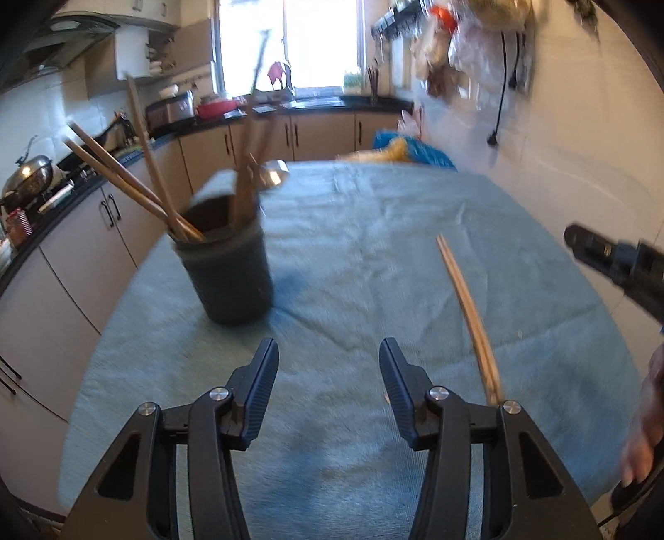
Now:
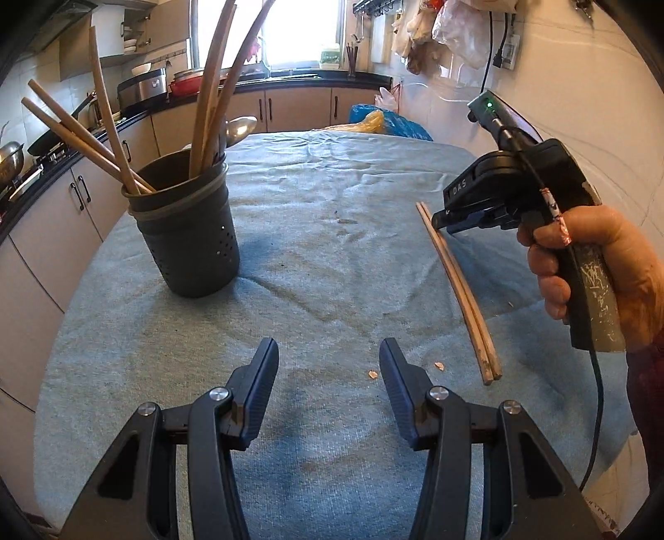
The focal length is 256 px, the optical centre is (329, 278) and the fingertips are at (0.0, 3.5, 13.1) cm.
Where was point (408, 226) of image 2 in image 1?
[427, 261]
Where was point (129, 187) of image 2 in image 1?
[176, 230]
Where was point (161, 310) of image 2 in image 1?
[201, 336]
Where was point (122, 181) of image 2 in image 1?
[167, 223]
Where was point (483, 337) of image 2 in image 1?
[490, 364]
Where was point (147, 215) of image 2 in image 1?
[191, 256]
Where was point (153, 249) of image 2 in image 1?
[195, 282]
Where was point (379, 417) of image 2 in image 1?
[391, 435]
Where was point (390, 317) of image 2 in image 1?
[406, 348]
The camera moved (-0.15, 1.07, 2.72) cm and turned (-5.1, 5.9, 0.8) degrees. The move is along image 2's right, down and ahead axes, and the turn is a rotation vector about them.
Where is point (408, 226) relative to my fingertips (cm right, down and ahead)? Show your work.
In image 1: (427, 261)
Lens distortion: too large to triangulate
Depth ≈ 27.4 cm
Right of the camera ≈ 8.9 cm
Down from the camera ≈ -5.9 cm
Offset = (right, down, depth) - fingertips = (8.9, -5.9, 27.4) - (0.0, 3.5, 13.1) = (8.9, -9.4, 14.3) cm
Would closing now pinch that exact spot? no
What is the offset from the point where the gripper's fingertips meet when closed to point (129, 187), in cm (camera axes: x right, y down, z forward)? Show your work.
In image 1: (176, 230)
Lens distortion: too large to triangulate
Depth ≈ 12.4 cm
Right of the camera ≈ -13.5 cm
Down from the camera ≈ -6.1 cm
Offset = (right, down, depth) - fingertips = (-13.5, -6.1, 12.4) - (0.0, 3.5, 13.1) = (-13.5, -9.6, -0.7) cm
Would closing now pinch that exact spot? no
